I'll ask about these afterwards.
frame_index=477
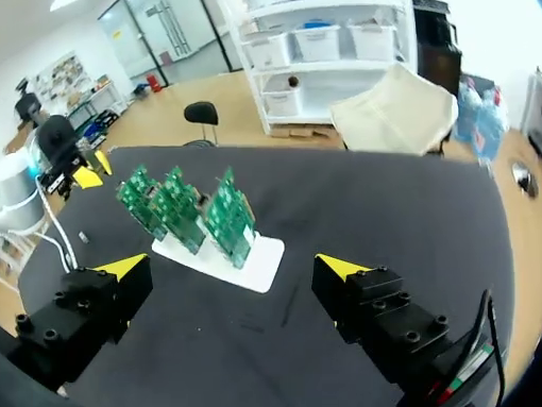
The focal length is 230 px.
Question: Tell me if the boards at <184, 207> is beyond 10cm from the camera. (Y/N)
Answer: Y.

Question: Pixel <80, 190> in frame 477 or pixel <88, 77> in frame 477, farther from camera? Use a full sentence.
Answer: Of pixel <80, 190> in frame 477 and pixel <88, 77> in frame 477, the more remote from the camera is pixel <88, 77> in frame 477.

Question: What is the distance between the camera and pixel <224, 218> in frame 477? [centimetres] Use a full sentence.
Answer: The camera sees pixel <224, 218> in frame 477 at a depth of 22.7cm.

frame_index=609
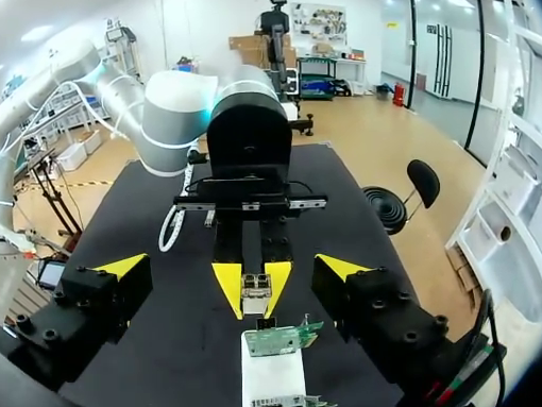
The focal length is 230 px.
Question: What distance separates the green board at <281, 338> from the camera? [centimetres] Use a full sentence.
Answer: Relative to the camera, the green board at <281, 338> sits at a depth of 17.8cm.

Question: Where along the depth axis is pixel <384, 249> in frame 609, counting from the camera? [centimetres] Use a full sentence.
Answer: The range from the camera to pixel <384, 249> in frame 609 is 38.9cm.

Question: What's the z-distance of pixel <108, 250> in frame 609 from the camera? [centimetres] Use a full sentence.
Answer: The range from the camera to pixel <108, 250> in frame 609 is 37.4cm.

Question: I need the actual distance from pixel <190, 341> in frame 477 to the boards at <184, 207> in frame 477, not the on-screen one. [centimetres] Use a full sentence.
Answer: The segment joining pixel <190, 341> in frame 477 and the boards at <184, 207> in frame 477 has a length of 18.8cm.

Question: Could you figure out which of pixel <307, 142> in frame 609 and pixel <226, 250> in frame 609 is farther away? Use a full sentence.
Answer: Ranking pixel <307, 142> in frame 609 and pixel <226, 250> in frame 609 by depth, the farther comes out as pixel <307, 142> in frame 609.

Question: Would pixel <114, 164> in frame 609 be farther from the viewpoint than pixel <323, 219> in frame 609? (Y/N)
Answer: Y.

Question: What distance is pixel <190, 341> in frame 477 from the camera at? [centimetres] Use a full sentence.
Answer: Relative to the camera, pixel <190, 341> in frame 477 sits at a depth of 25.0cm.

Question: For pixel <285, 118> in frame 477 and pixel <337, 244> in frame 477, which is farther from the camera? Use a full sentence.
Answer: Of the two, pixel <285, 118> in frame 477 and pixel <337, 244> in frame 477, the farther is pixel <285, 118> in frame 477.

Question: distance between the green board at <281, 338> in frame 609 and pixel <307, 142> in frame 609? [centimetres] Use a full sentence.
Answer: distance from the green board at <281, 338> in frame 609 to pixel <307, 142> in frame 609 is roughly 224.2cm

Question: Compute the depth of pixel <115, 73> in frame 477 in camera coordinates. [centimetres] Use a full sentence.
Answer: Looking through the camera, pixel <115, 73> in frame 477 is about 313.6cm away.

